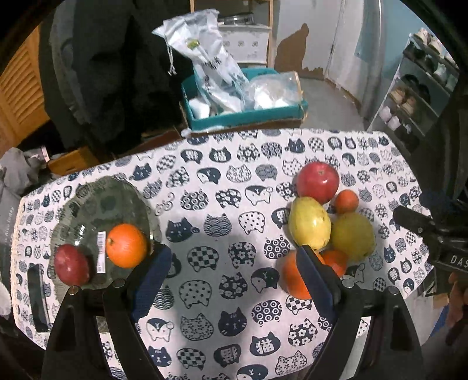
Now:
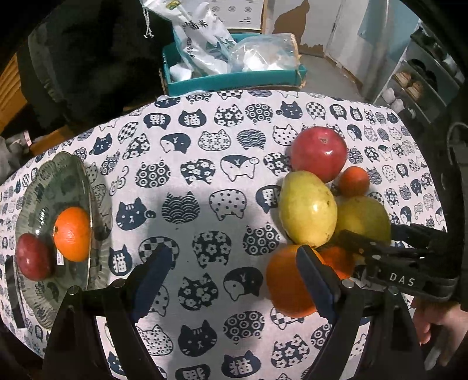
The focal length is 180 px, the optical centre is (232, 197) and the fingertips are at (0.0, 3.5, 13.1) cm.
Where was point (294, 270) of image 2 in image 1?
[296, 269]
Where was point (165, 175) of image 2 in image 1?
[204, 201]
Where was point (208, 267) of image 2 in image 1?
[240, 268]
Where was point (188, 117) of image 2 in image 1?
[217, 154]
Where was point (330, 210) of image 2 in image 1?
[325, 224]
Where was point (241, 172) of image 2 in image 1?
[260, 199]
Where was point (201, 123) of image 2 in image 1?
[227, 159]
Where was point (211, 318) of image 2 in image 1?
[242, 306]
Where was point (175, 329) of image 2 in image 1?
[216, 315]
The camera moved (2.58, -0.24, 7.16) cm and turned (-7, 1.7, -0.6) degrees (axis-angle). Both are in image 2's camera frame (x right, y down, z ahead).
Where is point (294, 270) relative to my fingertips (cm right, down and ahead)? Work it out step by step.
In image 1: (296, 269)
Lens distortion: too large to triangulate
Depth: about 12.5 cm
Right of the camera: about 4.8 cm
Down from the camera: about 5.6 cm
Offset = (right, down, depth) - fingertips = (4.8, 5.6, 12.5) - (0.0, 3.5, 13.1) = (4.8, 2.1, -0.6) cm
Between the fingers? no
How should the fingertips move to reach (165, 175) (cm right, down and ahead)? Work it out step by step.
In image 1: (204, 201)
Lens distortion: too large to triangulate
Depth: about 19.0 cm
Right of the camera: about -7.6 cm
Down from the camera: about -2.4 cm
Offset = (right, down, depth) - fingertips = (-7.6, -2.4, 19.0) - (0.0, 3.5, 13.1) = (-7.6, -5.9, 5.9) cm
Between the fingers? no
